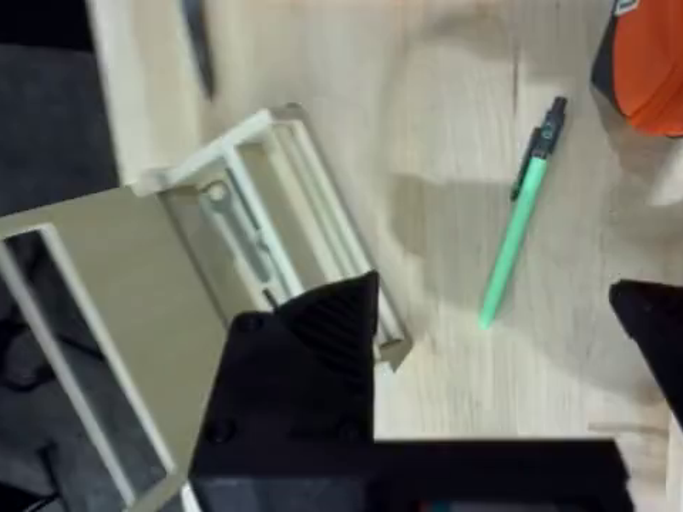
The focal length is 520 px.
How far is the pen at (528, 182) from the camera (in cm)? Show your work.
True size ≈ 14.6 cm
Edges: (479, 325), (558, 97)
Size in pixels = sqrt((558 - 479)^2 + (325 - 97)^2) = 241 px
Distance = focal length * true size / size in pixels = 520 * 14.6 / 241 = 31.5 cm
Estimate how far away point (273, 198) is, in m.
0.347
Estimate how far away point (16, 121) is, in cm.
170.2
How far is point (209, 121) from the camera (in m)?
0.385
